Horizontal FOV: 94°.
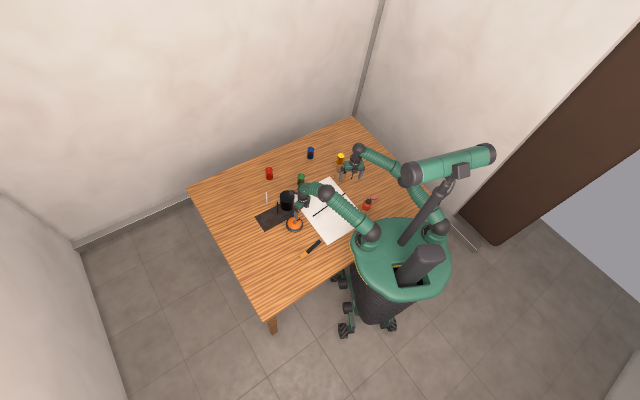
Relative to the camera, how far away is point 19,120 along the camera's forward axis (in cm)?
168.2

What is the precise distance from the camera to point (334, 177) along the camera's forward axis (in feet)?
7.571

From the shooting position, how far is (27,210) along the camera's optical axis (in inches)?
82.58

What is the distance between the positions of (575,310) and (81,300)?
4155 mm

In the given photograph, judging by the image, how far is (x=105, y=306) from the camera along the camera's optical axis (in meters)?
2.381

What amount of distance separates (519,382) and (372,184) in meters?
1.975

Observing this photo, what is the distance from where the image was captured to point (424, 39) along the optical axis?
7.987ft

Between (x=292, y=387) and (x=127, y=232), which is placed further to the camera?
(x=127, y=232)

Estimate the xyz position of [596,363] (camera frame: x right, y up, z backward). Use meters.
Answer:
(2.338, -1.382, -2.527)

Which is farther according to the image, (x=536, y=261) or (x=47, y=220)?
(x=536, y=261)

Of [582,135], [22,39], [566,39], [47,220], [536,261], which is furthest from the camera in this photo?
[536,261]

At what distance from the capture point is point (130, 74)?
1848 mm

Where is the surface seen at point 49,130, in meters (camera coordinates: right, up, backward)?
(-1.638, 0.421, -1.809)

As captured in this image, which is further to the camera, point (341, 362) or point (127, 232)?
point (127, 232)

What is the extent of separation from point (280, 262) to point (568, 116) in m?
2.136

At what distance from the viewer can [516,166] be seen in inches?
95.92

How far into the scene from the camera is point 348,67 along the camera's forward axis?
9.819ft

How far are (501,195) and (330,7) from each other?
7.064ft

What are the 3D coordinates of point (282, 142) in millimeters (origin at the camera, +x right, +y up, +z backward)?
(-408, 625, -3249)

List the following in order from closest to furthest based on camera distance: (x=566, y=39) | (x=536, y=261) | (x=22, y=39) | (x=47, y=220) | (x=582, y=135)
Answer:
(x=22, y=39)
(x=566, y=39)
(x=582, y=135)
(x=47, y=220)
(x=536, y=261)

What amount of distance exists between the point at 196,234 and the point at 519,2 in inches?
117.06

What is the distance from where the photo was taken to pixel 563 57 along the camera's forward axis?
69.16 inches

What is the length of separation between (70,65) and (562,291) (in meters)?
4.198
